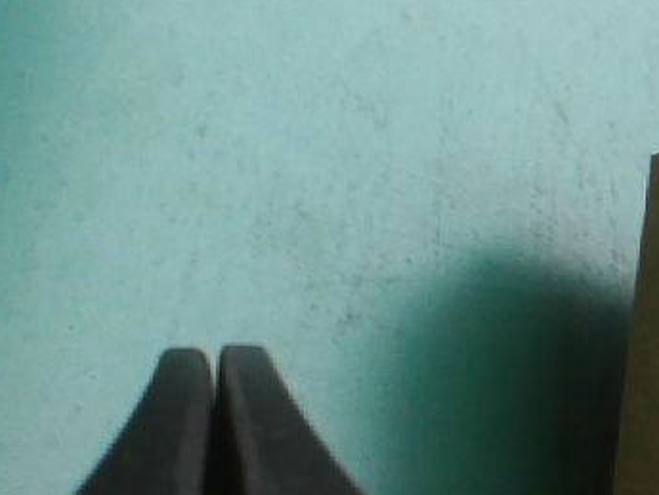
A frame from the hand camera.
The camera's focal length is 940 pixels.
Q: Pixel (262, 121) is it farther from camera than pixel (4, 249)? Answer yes or no.
A: yes
Q: How far does pixel (476, 157) lie from the point of view of this shot?
A: around 367 mm
Q: please estimate depth for pixel (125, 320)
A: around 275 mm
Q: I'd like the distance from the camera to pixel (159, 129).
A: around 303 mm
Q: Could you estimate how far pixel (214, 129) is from the camera?
A: around 314 mm
Q: Roughly how far is pixel (127, 138) from pixel (159, 129) in the actual scene?
A: around 12 mm
Q: Length of the straight line joining pixel (476, 157) and pixel (262, 121)?
A: around 89 mm
